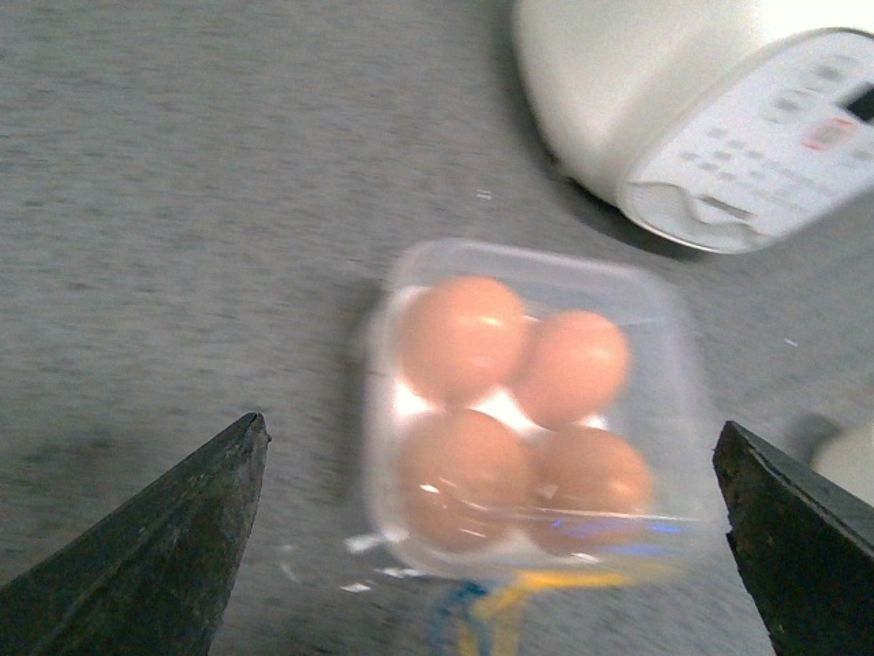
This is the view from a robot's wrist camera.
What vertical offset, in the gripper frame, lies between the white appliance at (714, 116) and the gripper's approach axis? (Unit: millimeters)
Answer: Up by 33 millimetres.
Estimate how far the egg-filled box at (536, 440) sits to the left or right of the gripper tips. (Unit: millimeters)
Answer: Right by 21 millimetres.
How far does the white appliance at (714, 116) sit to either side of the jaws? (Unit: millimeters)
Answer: Right by 116 millimetres.
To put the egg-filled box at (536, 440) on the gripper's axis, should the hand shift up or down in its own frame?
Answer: Down.
